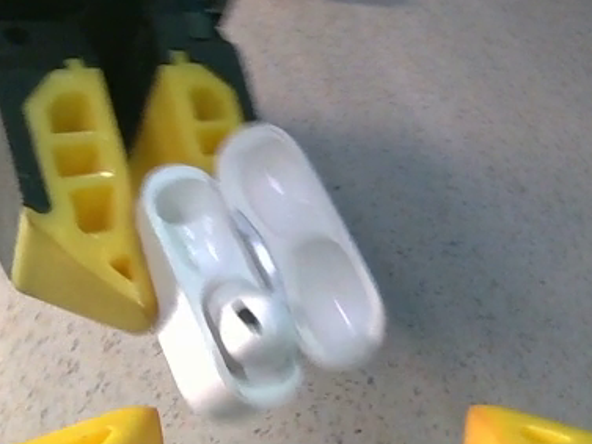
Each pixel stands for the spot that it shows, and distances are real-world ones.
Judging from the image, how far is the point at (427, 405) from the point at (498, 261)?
4.7 inches
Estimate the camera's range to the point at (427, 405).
13.3 inches
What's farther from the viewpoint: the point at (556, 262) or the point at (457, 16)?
the point at (457, 16)
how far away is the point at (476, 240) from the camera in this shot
16.3 inches
